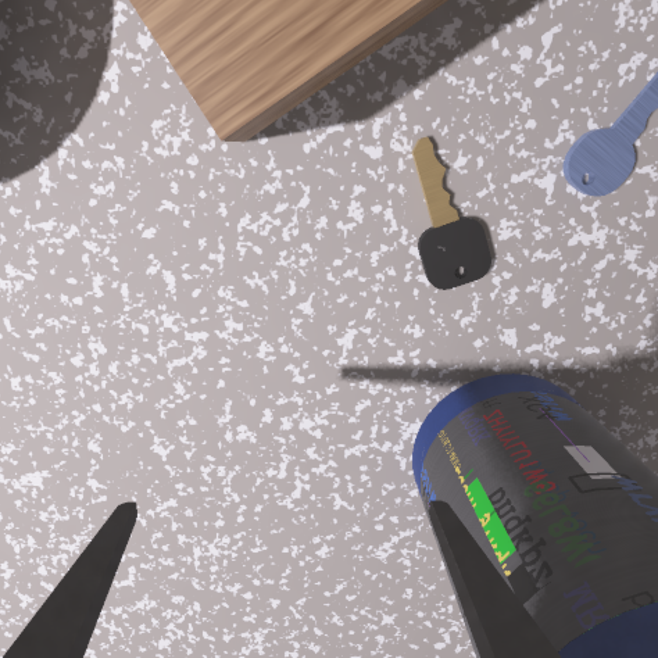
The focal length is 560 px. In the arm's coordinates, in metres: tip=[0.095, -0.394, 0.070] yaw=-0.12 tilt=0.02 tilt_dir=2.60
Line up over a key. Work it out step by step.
Key: at (447, 229)
Spot straight below the gripper: (288, 370)
Gap right in the image ≈ 0.051 m
Gap up in the image ≈ 0.051 m
Image right, in the arm's axes = (cos(yaw), sin(yaw)) = (cos(-0.12), sin(-0.12)) = (0.993, -0.120)
Image up, in the arm's axes = (-sin(yaw), cos(yaw)) = (0.120, 0.993)
Move = gap right × image right + gap up × image up = 0.051 × (0.993, -0.120) + 0.051 × (0.120, 0.993) = (0.057, 0.045) m
Target = tip + move = (0.095, -0.394) + (0.057, 0.045) = (0.152, -0.349) m
Length of the move = √(0.057² + 0.045²) = 0.073 m
Lined up before the move (within 0.02 m)? 0.073 ≥ 0.02, so no
